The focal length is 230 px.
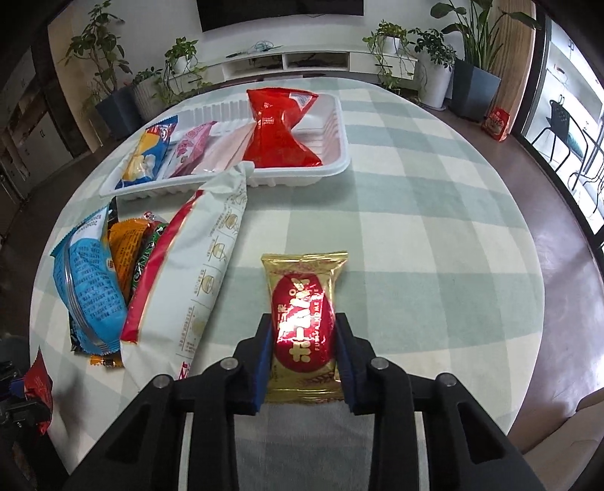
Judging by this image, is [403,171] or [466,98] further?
[466,98]

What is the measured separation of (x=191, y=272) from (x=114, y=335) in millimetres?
63

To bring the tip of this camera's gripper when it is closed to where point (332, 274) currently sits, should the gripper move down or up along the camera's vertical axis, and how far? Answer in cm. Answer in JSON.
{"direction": "up", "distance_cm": 3.1}

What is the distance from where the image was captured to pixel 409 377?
0.065m

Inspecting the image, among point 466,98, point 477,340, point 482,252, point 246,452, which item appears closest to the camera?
point 246,452

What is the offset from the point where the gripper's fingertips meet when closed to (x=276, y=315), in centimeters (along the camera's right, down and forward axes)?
(-1.3, -1.3, -3.0)

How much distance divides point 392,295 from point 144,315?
0.138 metres

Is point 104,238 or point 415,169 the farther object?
point 415,169

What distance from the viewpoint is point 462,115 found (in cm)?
134.0

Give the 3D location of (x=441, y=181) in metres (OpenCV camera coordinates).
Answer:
(0.136, -0.079, 0.188)

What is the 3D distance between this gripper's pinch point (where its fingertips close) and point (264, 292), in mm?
32

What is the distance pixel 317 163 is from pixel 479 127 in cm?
220.8

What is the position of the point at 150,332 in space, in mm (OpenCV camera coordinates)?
(-73, 34, 90)

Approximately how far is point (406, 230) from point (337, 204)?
0.186ft

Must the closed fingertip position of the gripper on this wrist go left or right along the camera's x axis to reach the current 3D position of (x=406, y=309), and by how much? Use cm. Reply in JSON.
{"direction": "right", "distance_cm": 6.1}

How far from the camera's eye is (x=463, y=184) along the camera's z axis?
18.7 cm

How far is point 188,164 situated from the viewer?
0.630ft

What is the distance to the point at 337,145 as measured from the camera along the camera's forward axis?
6.88 inches

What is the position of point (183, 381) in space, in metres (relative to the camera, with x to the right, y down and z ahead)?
(-0.041, 0.041, 0.065)

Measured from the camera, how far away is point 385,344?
117mm

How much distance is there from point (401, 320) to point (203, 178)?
0.179 meters

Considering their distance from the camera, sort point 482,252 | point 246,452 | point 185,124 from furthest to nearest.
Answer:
point 185,124 → point 482,252 → point 246,452

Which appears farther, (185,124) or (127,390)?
(185,124)

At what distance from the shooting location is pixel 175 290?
0.347ft

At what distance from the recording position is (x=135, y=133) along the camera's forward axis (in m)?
0.331

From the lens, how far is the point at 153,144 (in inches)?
8.34

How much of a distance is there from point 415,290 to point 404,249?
31 mm
